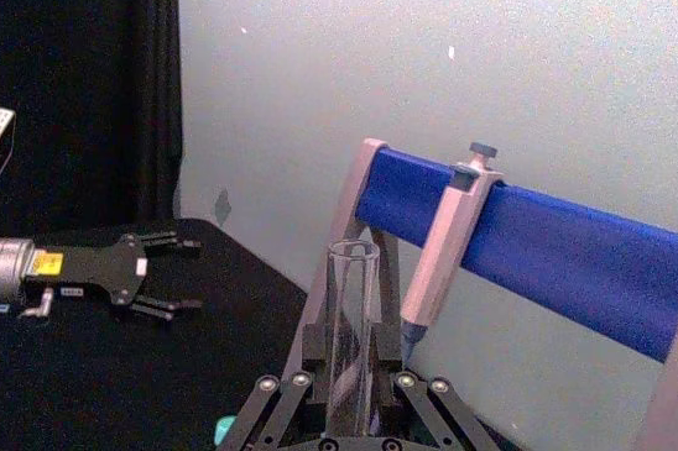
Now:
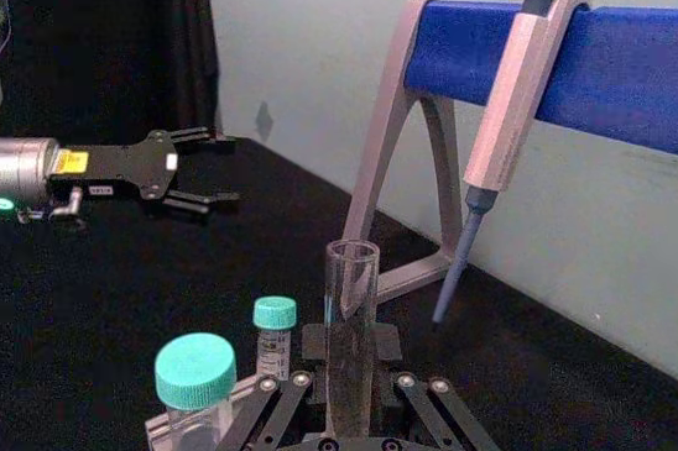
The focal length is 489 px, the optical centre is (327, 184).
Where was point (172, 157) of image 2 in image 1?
[142, 262]
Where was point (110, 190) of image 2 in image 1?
[81, 292]
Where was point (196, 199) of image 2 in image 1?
[161, 306]
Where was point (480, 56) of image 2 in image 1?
[419, 205]
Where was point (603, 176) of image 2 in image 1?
[521, 302]
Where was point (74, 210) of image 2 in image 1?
[45, 312]
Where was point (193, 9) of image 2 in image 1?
[163, 95]
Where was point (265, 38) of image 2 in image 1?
[230, 132]
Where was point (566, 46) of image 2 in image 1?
[485, 212]
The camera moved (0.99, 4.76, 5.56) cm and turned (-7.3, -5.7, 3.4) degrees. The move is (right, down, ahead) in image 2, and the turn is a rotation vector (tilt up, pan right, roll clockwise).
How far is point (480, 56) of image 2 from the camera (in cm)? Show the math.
Match in image 1: (419, 205)
Lens distortion: small
With the camera's turn undone = (419, 205) rotated by (7.3, 5.7, -3.4) degrees = (470, 135)
Disparity in y = 135 - 56 = 79 px
Pixels from centre = 135 - 184 = -49 px
Depth = (focal length * move down - pixels from centre * move ahead) / disparity = (489 * 4.76 - (-49) * 5.56) / 79 = (2327.64 - (-272.44)) / 79 = 2600.08 / 79 = 32.9 cm
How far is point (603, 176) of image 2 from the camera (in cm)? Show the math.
Match in image 1: (521, 302)
Lens distortion: small
With the camera's turn undone = (521, 302) rotated by (7.3, 5.7, -3.4) degrees = (580, 228)
Disparity in y = 228 - 176 = 52 px
Pixels from centre = 228 - 184 = 44 px
Depth = (focal length * move down - pixels from centre * move ahead) / disparity = (489 * 4.76 - 44 * 5.56) / 52 = (2327.64 - 244.64) / 52 = 2083 / 52 = 40.1 cm
